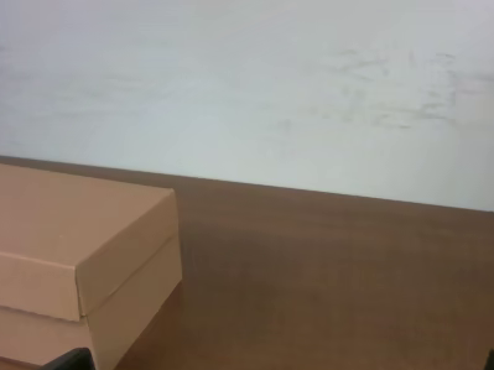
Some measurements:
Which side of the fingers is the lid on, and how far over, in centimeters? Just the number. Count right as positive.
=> -17.9
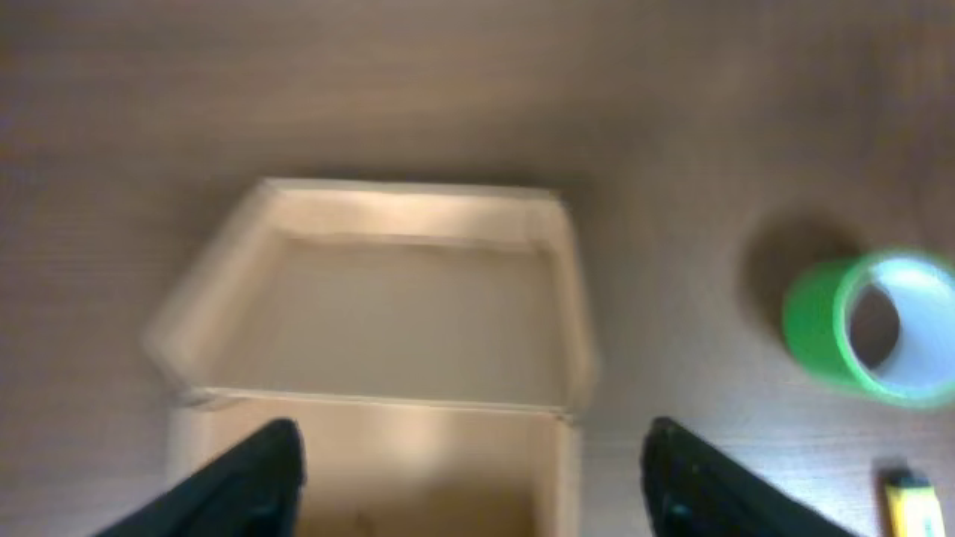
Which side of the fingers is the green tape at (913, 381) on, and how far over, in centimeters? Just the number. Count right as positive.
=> 29.0
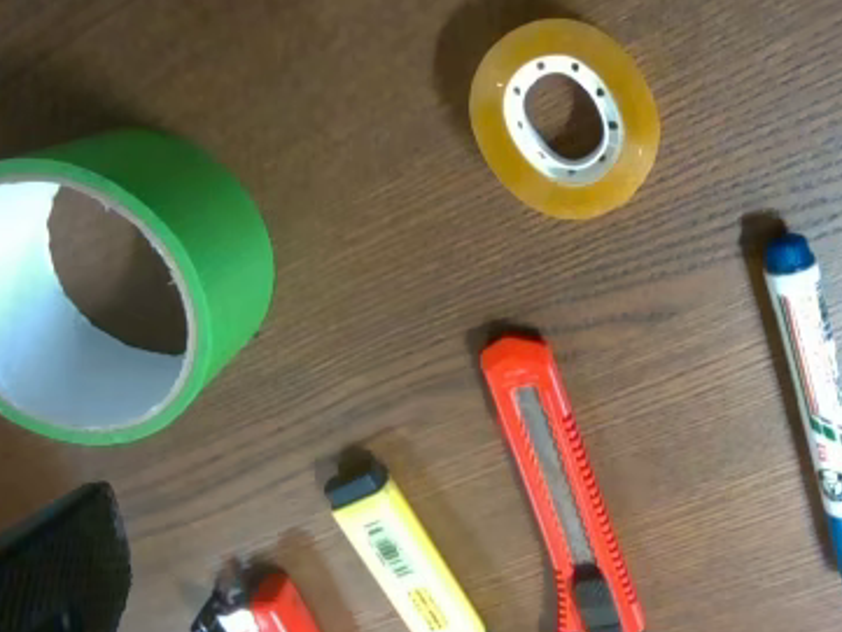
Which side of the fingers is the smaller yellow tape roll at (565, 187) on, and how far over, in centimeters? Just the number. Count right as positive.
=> 2.0
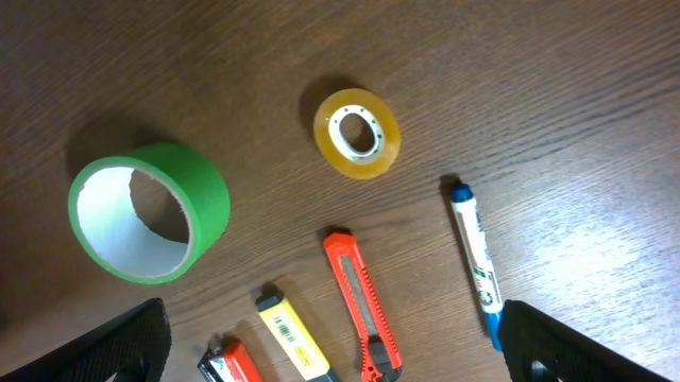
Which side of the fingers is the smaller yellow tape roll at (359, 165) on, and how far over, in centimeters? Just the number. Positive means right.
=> 1.4
